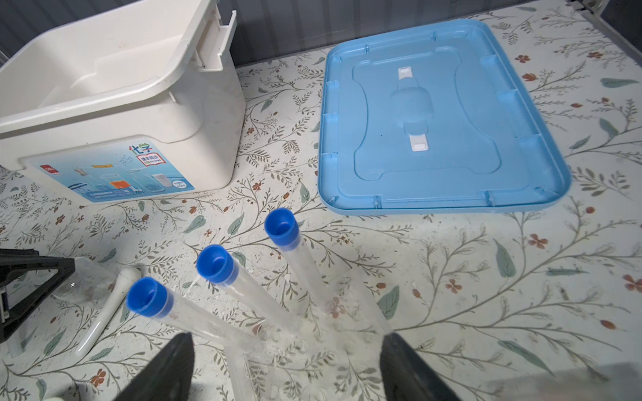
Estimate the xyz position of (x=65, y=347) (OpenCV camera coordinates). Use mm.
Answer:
(-297, 161, 271)

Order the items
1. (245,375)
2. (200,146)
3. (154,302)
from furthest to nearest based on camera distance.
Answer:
(200,146) → (245,375) → (154,302)

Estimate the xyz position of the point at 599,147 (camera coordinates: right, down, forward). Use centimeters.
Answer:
(28.5, -5.2, 31.3)

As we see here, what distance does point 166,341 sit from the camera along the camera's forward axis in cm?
26.2

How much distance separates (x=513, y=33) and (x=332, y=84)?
278 millimetres

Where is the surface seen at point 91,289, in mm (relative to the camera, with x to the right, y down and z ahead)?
(-296, 109, 305)

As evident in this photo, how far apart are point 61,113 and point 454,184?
399mm

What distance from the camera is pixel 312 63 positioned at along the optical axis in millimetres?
493

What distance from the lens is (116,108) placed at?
22.7 centimetres

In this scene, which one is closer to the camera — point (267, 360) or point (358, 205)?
point (267, 360)

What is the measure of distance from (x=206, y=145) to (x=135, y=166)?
9.7 centimetres

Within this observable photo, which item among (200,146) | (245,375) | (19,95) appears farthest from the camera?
(19,95)

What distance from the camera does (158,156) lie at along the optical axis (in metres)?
0.288

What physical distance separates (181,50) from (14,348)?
1.286 feet

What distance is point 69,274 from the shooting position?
0.798ft

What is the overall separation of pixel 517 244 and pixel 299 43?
500mm

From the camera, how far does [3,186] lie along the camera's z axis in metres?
0.454

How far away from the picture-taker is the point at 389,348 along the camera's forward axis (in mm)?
93

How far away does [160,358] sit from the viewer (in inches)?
2.86

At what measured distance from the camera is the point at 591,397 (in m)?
0.202

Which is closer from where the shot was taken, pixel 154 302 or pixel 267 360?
pixel 154 302

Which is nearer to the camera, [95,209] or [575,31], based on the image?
[95,209]

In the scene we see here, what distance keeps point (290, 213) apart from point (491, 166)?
0.904 feet
